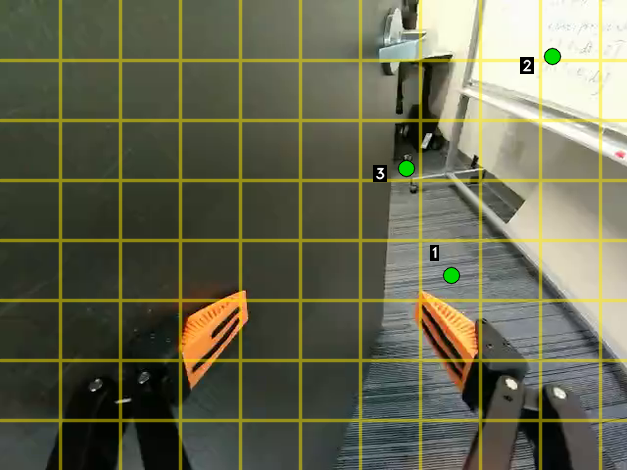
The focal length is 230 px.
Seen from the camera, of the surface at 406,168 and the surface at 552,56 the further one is the surface at 406,168.
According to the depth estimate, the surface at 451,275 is 1.211 m from the camera.
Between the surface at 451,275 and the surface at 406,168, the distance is 1.268 m.
